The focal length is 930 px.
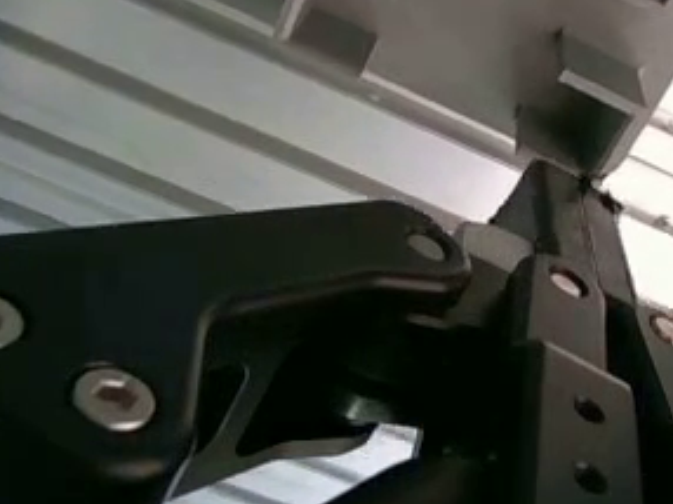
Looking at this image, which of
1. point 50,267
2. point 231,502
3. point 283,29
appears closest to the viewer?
point 50,267

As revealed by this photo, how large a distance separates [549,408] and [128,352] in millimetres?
38

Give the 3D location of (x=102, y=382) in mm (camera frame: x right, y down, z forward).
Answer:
(-18, 10, 76)

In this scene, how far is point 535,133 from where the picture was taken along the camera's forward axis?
1.120 ft

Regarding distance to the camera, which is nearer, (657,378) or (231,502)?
(657,378)

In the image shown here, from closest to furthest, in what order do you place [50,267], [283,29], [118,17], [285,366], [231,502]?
1. [50,267]
2. [285,366]
3. [283,29]
4. [118,17]
5. [231,502]

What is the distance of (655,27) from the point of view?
13.08 inches

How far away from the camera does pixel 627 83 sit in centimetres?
32.3

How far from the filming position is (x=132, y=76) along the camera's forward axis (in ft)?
1.279

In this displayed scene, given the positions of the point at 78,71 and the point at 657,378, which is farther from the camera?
the point at 78,71

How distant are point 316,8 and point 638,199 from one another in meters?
0.151

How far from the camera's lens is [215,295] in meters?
0.090

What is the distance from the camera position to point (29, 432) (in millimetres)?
70

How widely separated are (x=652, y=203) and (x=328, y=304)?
308 millimetres

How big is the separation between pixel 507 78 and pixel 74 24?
169mm

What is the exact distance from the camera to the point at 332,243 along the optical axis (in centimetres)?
10.5

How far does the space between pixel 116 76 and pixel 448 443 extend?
1.029 feet

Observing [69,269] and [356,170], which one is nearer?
[69,269]

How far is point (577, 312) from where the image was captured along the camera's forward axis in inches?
4.43

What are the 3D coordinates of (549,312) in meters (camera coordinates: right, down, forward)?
(0.025, 0.007, 0.109)

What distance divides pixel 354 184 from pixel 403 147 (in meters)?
0.028

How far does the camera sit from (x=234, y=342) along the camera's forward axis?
93 mm

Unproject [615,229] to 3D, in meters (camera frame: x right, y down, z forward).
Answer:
(0.046, -0.004, 0.150)
